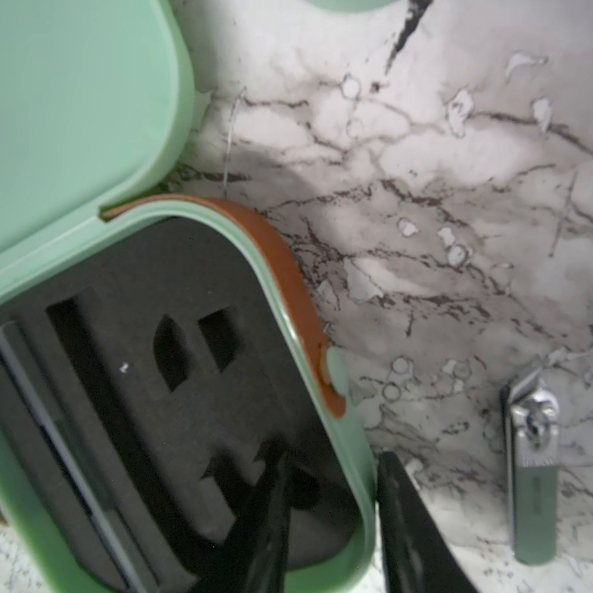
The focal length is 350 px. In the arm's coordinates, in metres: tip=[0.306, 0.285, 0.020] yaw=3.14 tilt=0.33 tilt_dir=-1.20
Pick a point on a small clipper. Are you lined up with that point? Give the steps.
Small clipper: pixel (531, 461)
Going straight down, the gripper lands at: (338, 477)
Error right in the picture ≈ 0.049 m
Error up in the picture ≈ 0.009 m
Picture right, in the arm's axes = (cos(yaw), sin(yaw)) = (cos(3.14), sin(3.14)) = (-1.000, 0.002)
Picture up, in the arm's axes = (-sin(yaw), cos(yaw)) = (-0.002, -1.000)
Move = error right · picture right + error up · picture up = 0.049 · (-1.000, 0.002) + 0.009 · (-0.002, -1.000) = (-0.049, -0.009) m
Target = tip + move = (0.306, 0.285) + (-0.049, -0.009) = (0.257, 0.276) m
Length of the move = √((-0.049)² + (-0.009)²) = 0.050 m
Lined up (within 0.02 m)? 0.050 ≥ 0.02, so no
